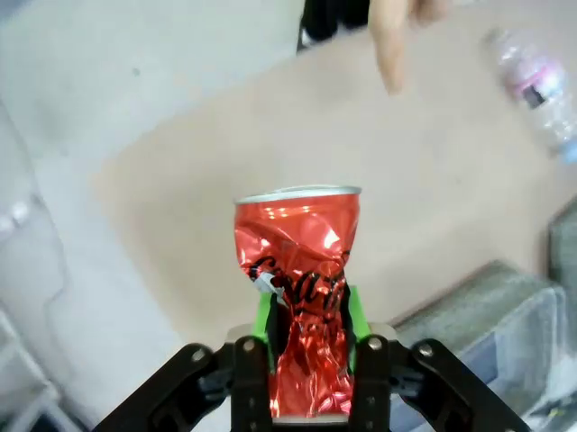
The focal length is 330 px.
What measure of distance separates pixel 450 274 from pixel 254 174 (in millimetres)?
227

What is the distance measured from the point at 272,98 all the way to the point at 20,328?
57.3cm

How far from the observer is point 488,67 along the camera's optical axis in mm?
268

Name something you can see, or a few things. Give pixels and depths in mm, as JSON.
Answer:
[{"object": "can", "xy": [303, 288], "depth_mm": 130}]

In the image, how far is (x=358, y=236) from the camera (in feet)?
0.973

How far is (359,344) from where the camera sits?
0.111 m

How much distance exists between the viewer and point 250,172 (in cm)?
27.3

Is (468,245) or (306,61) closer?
(306,61)

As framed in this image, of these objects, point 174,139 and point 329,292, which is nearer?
point 329,292

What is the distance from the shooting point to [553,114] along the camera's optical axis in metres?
0.260

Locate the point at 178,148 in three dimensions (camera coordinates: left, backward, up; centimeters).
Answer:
(9.5, -26.1, 6.2)

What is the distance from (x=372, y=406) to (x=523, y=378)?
17.79 inches

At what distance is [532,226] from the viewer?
0.319 meters

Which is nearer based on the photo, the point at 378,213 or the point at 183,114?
the point at 183,114

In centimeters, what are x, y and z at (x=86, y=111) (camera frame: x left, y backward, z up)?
(39.2, -51.5, 21.0)

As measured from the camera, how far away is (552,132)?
0.945ft

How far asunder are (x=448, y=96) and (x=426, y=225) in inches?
5.04

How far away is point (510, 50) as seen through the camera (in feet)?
0.809
